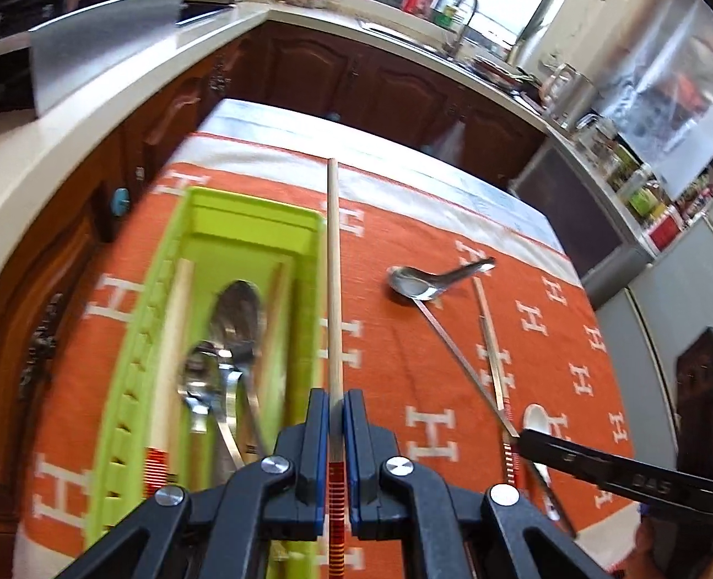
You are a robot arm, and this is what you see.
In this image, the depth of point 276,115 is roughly 0.468 m.
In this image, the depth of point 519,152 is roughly 1.171 m.
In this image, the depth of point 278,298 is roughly 0.263 m.
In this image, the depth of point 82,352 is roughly 0.176 m.
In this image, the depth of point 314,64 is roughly 0.919 m.
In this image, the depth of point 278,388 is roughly 0.222 m.
